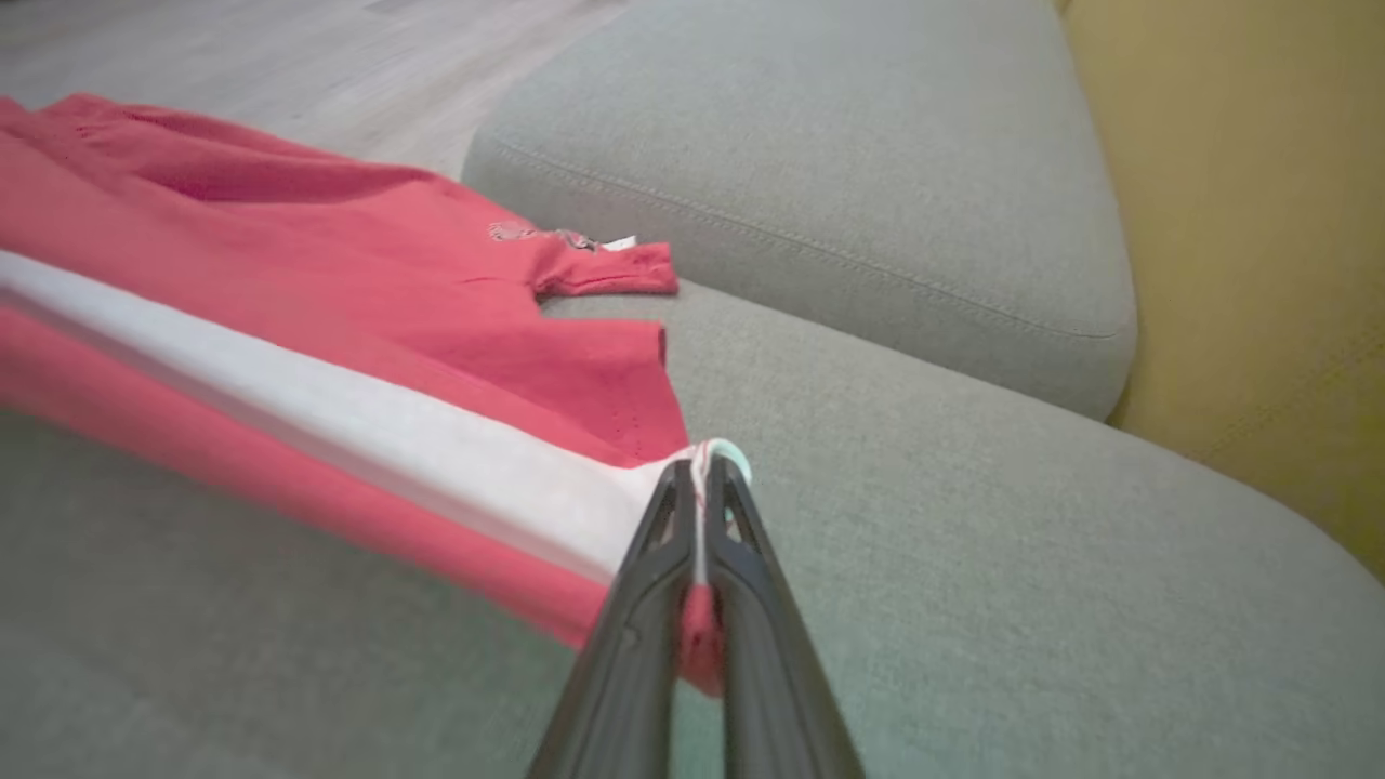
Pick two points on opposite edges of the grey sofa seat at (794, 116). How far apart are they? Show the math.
Real span ≈ 49.8 cm
Edge pixels: (579, 43), (1119, 227)
Span in pixels = sqrt((1119 - 579)^2 + (227 - 43)^2) = 570 px
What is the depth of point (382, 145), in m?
0.981
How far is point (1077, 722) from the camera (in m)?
0.164
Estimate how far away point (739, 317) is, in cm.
26.8
